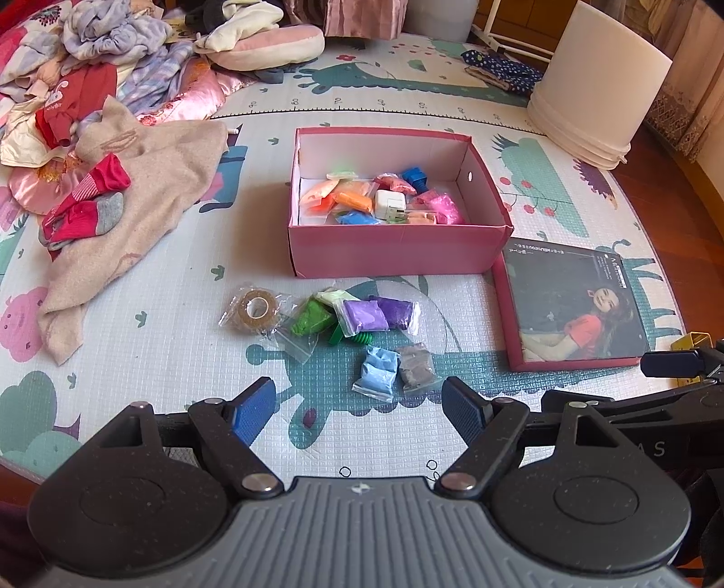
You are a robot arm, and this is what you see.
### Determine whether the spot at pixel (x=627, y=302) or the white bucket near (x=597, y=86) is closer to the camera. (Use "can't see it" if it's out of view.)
the spot at pixel (x=627, y=302)

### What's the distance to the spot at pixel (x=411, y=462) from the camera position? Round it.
35 cm

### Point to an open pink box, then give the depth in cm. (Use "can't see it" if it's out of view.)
(x=393, y=253), 42 cm

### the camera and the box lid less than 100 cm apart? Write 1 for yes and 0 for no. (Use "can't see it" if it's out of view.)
1

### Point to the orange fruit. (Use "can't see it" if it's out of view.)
can't see it

